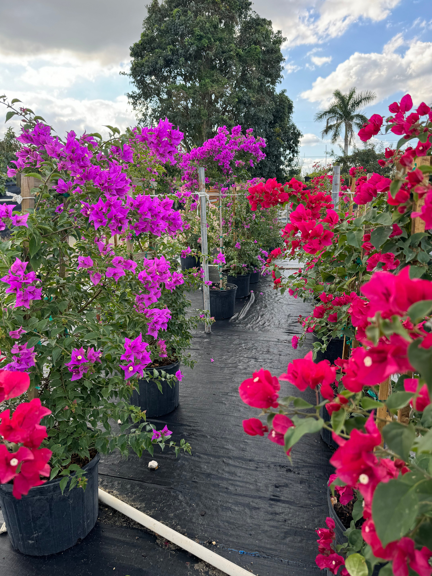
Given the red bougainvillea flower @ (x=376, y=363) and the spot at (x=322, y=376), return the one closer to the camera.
The red bougainvillea flower @ (x=376, y=363) is the nearer one.
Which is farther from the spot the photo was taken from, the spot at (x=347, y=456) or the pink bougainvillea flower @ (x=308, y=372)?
The pink bougainvillea flower @ (x=308, y=372) is more distant.
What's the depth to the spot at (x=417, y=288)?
Somewhere near 42.4 centimeters.
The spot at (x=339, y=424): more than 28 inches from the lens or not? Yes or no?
no
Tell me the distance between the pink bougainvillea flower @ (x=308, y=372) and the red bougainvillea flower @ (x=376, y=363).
Straight line: 9.2 centimeters.
